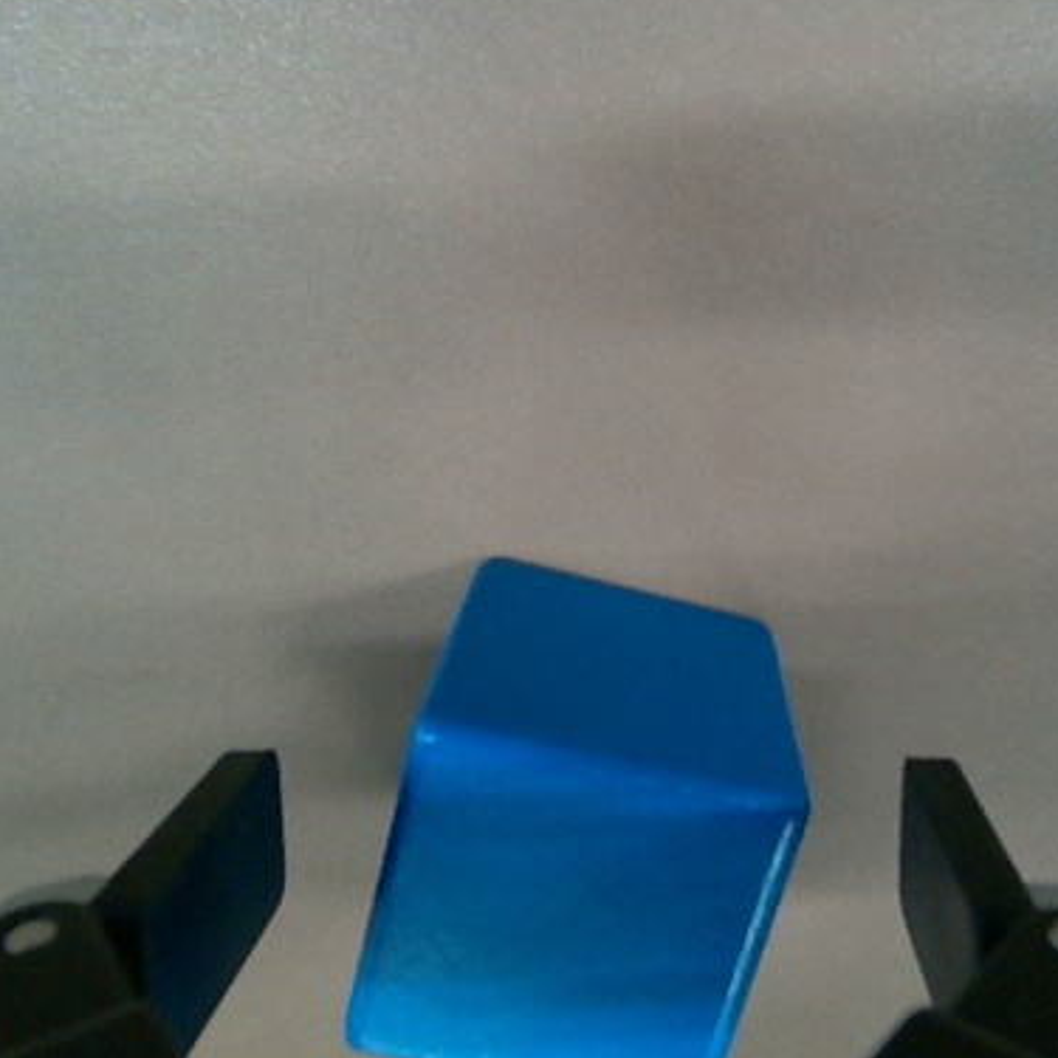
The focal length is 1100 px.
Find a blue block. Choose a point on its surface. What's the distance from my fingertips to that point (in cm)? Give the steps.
Where the fingertips would meet: pixel (603, 788), depth ≈ 16.4 cm
Blue block: pixel (602, 797), depth ≈ 13.2 cm
Ahead = object depth - fingertip depth = 13.2 - 16.4 = -3.2 cm
Right of the fingertips ≈ 0.2 cm
Down from the fingertips ≈ -1.1 cm
Distance = √(ahead² + right² + down²) = √((-3.2)² + 0.2² + (-1.1)²) = 3.4 cm
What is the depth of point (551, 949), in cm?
13.7
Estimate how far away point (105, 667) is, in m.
0.176
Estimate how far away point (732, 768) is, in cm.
13.6
